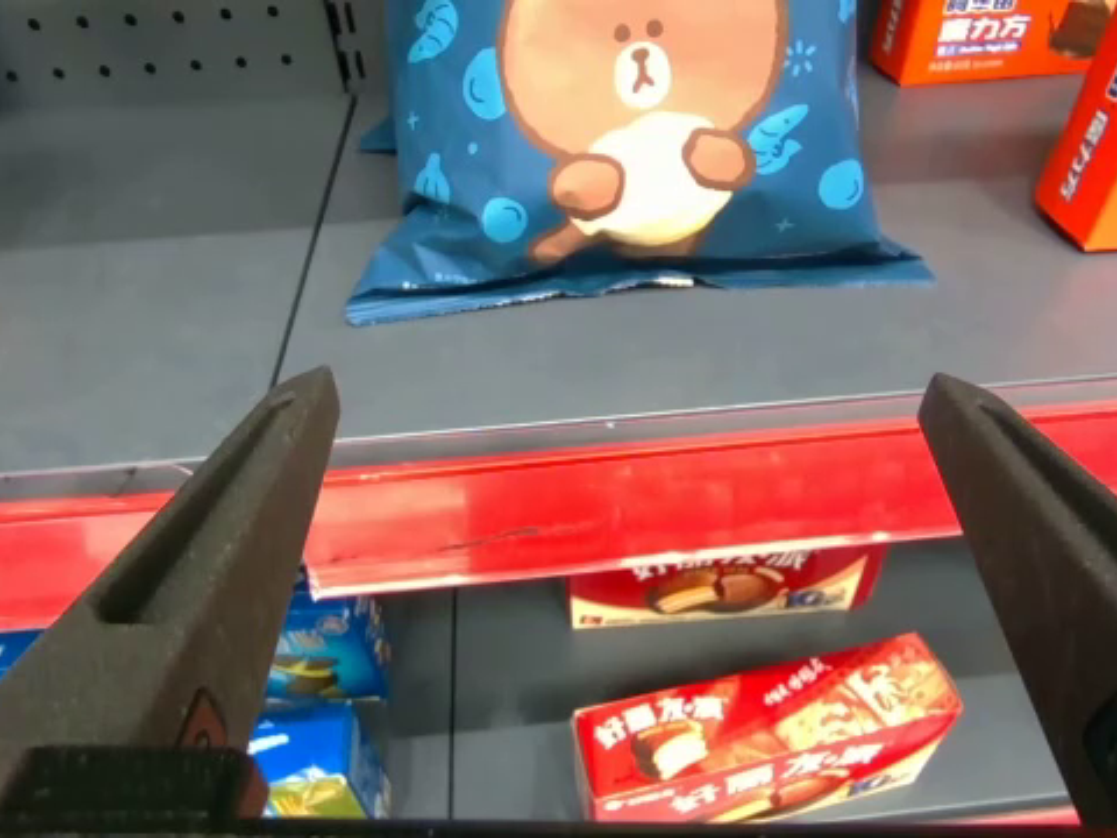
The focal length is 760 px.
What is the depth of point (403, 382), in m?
0.254
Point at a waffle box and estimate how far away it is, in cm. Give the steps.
Position in the image: (766, 743)
Endpoints: (582, 786), (959, 700)
Apparent span = √((959 - 582)² + (786 - 700)²) = 387 px
Real span ≈ 25.6 cm
Distance = focal length · real span / apparent span = 760 · 25.6 / 387 = 50.3 cm
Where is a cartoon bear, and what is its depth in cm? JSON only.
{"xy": [638, 77], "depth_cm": 25.7}
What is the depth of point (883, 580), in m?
0.694
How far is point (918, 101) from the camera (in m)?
0.413
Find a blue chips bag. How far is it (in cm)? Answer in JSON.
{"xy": [627, 129], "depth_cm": 26.1}
